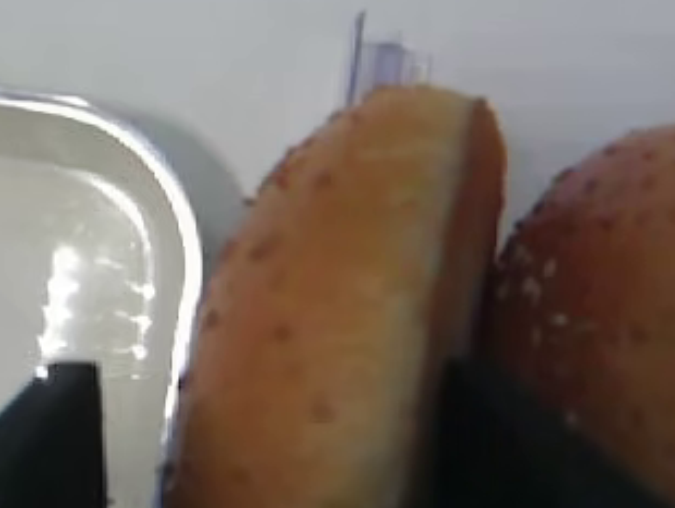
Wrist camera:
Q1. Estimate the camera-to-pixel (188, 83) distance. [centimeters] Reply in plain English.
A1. 20.7 cm, roughly.

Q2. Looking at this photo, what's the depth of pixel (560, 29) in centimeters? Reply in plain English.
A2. 20.5 cm from the camera.

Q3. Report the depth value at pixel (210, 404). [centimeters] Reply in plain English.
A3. Somewhere near 9.9 cm.

